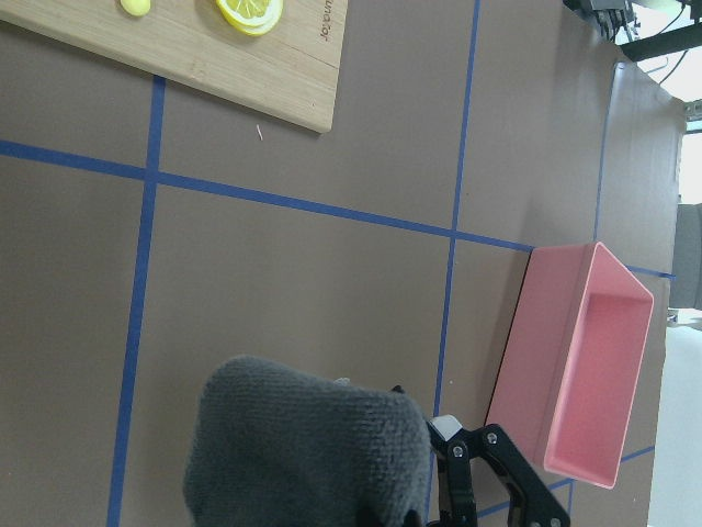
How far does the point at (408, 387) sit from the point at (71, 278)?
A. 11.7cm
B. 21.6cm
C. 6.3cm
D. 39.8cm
D. 39.8cm
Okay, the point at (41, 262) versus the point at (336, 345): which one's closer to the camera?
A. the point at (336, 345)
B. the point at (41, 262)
B. the point at (41, 262)
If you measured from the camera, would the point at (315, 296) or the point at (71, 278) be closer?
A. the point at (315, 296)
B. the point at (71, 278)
B. the point at (71, 278)
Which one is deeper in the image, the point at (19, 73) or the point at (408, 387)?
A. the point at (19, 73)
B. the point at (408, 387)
B. the point at (408, 387)
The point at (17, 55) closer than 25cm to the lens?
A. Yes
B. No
B. No
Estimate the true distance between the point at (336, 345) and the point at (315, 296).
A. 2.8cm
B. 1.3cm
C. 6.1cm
C. 6.1cm
